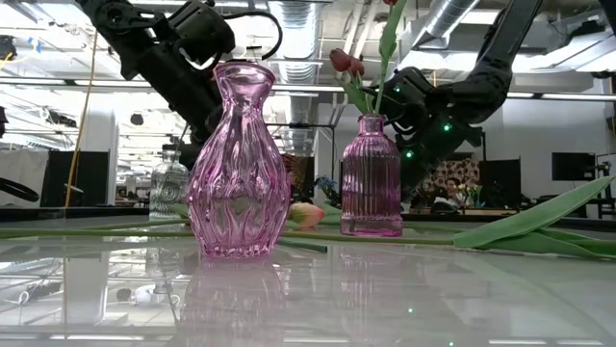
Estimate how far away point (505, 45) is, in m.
0.42
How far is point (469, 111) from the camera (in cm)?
41.3
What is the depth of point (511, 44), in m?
0.41
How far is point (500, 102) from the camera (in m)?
0.40
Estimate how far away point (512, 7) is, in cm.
41.9
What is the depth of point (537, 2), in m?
0.41
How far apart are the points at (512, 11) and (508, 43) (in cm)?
4.6
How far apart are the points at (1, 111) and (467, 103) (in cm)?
61.3
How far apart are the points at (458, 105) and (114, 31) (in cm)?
46.0
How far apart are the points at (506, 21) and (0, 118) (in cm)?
67.6
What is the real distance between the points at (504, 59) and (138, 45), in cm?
48.9
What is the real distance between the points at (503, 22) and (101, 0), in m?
0.52
